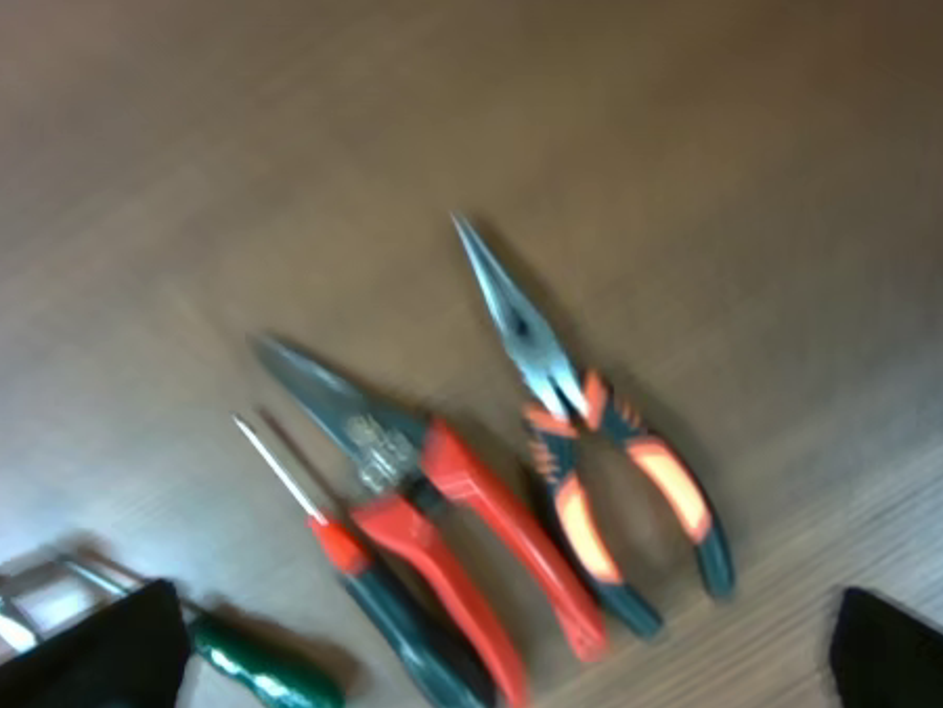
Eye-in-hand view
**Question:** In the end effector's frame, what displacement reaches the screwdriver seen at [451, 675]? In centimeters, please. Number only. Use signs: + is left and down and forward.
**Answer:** 2.0, 13.0, 10.3

